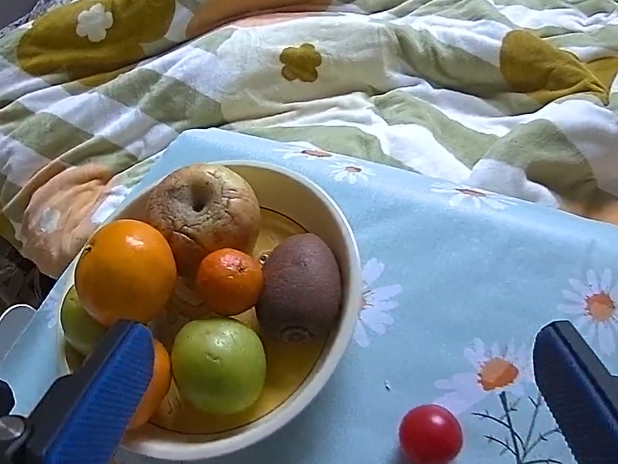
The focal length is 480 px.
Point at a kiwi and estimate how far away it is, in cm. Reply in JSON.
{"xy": [301, 296], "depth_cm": 24.8}
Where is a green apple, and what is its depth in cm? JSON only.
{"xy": [218, 357], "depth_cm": 22.2}
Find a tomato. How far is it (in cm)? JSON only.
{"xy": [432, 439], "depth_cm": 20.5}
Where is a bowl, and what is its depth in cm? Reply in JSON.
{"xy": [292, 204], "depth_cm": 31.6}
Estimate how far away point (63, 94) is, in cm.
77.6
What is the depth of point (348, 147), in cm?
56.1
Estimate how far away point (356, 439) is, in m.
0.23
